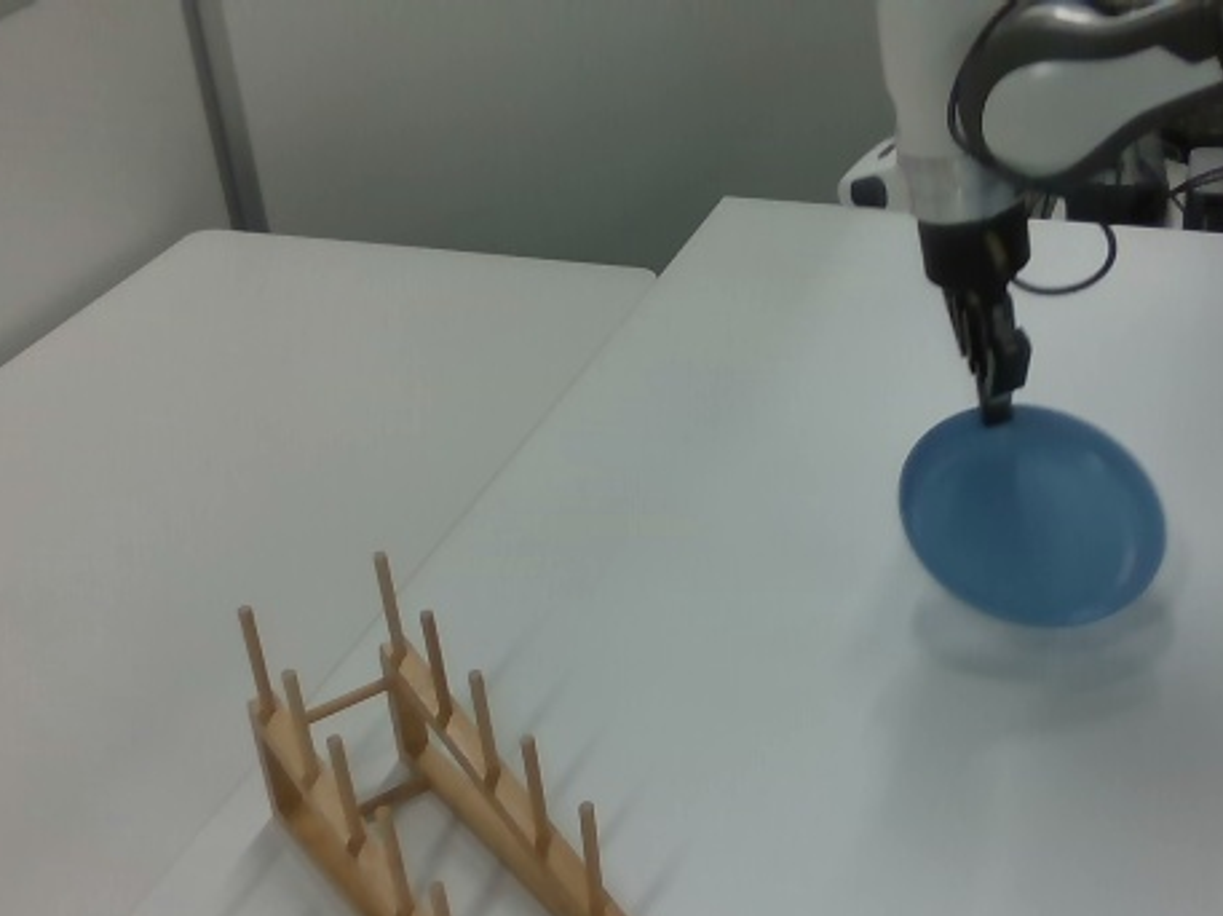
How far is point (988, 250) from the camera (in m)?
1.125
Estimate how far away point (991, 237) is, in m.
1.124
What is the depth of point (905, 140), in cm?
109.5
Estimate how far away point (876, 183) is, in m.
1.136
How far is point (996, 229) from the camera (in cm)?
111.8
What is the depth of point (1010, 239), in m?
1.126
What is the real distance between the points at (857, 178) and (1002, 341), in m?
0.153
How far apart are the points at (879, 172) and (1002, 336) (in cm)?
14.3
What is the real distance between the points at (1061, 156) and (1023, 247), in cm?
18.1
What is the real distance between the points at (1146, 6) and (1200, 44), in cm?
10.8
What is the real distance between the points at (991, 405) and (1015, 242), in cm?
14.1
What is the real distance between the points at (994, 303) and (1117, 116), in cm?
22.1
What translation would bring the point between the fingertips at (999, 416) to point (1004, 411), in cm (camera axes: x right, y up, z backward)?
0.0, 0.1, 1.9
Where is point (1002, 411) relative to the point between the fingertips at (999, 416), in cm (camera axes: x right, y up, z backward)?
-0.2, 0.1, 2.0
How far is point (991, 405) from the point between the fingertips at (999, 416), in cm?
2.1
